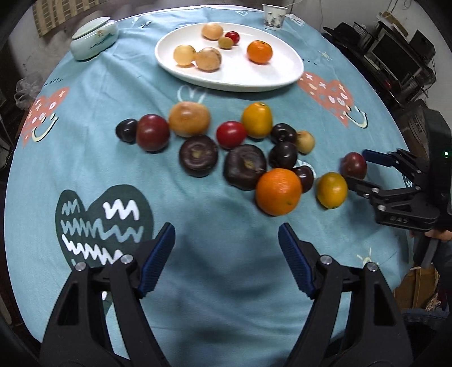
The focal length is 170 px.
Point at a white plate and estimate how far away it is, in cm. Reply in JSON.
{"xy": [228, 56], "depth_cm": 25.0}
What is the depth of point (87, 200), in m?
0.144
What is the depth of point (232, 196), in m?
0.170
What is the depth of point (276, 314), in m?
0.128
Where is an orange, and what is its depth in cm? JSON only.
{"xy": [278, 190], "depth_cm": 14.0}
